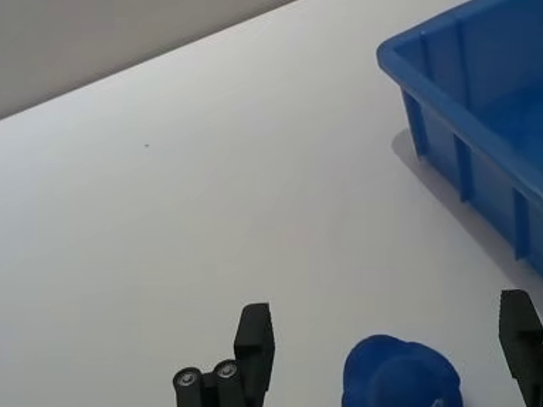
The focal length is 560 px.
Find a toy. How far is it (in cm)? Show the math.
Position in the image: (399, 385)
Edge pixels: (342, 384), (460, 381)
Size in the image = √((460 − 342)² + (384 − 381)²) = 118 px
Real size ≈ 4.3 cm
Depth = focal length × real size / size in the image = 560 × 4.3 / 118 = 20.4 cm
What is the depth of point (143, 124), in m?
0.419
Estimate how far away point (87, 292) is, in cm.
30.0
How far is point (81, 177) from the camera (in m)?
0.381
